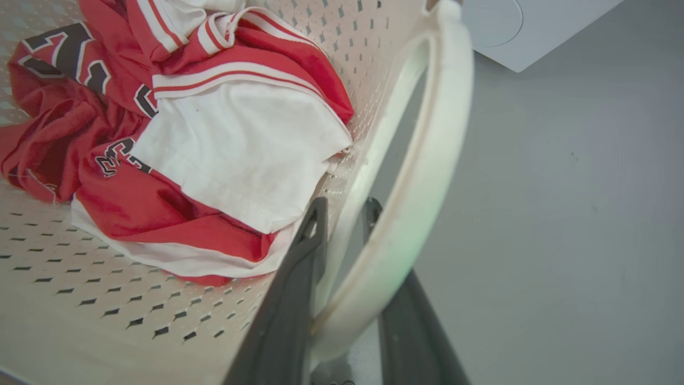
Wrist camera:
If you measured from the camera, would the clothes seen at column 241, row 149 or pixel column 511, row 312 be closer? the clothes seen at column 241, row 149
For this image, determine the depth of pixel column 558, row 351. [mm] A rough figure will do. 303 mm
